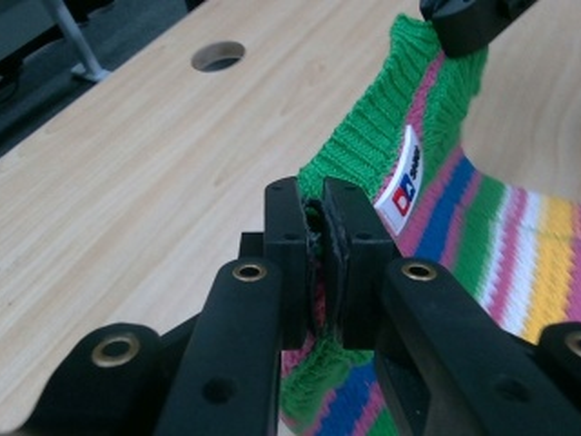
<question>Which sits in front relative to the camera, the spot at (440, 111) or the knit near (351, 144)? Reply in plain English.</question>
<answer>It looks like the knit near (351, 144) is nearer.</answer>
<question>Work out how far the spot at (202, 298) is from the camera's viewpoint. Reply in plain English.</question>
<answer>Maybe 8.2 inches.</answer>
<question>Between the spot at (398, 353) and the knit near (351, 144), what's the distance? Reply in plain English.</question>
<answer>roughly 2.9 inches</answer>
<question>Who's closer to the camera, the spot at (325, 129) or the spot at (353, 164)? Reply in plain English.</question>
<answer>Pretty sure it's the spot at (353, 164).</answer>
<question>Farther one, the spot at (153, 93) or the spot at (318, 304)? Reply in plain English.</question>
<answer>The spot at (153, 93) lies farther out.</answer>
